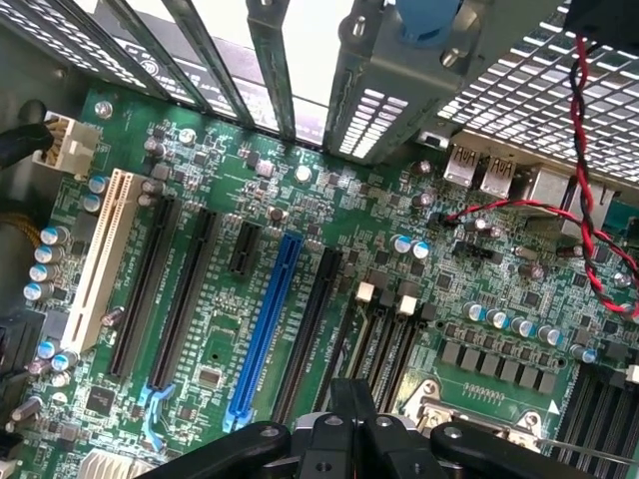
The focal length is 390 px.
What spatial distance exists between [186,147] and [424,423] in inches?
7.11

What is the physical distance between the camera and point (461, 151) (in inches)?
7.01

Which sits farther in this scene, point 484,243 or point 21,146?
point 484,243

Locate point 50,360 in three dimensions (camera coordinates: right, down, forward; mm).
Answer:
(-129, 56, 187)

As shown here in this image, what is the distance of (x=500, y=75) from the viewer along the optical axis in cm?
11.1

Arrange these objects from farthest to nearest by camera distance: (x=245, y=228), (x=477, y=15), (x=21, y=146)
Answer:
(x=245, y=228) > (x=21, y=146) > (x=477, y=15)

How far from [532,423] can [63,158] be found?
0.257 metres

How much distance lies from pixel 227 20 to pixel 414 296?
14.3 centimetres

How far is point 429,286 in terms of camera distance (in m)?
0.197

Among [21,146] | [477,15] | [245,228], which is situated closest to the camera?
[477,15]

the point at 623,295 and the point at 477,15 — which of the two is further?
the point at 623,295

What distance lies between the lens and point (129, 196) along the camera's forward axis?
177mm

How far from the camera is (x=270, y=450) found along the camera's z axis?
94 mm

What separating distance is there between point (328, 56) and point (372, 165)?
0.101m

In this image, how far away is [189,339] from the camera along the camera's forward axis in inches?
7.69

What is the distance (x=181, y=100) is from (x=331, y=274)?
0.356 feet

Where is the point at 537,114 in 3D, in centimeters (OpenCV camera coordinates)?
(7.2, -4.3, 12.7)

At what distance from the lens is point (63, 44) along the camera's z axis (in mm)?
146

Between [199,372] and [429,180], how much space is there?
15.0 cm

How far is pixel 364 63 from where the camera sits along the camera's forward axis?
0.281ft

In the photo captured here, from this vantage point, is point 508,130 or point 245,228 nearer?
point 508,130

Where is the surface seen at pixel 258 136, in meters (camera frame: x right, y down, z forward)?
(-0.030, -0.053, 0.192)

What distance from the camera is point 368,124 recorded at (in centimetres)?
12.9
